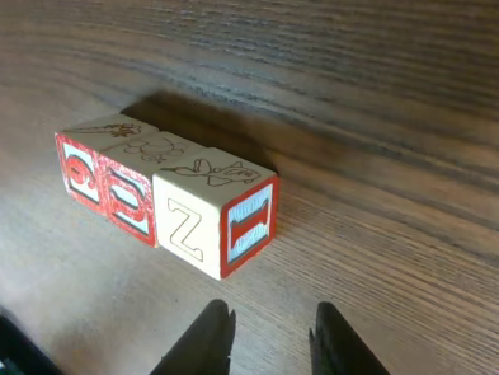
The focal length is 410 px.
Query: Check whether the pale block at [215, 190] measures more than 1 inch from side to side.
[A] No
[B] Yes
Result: B
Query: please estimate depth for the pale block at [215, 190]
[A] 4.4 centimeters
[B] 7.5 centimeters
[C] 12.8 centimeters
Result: C
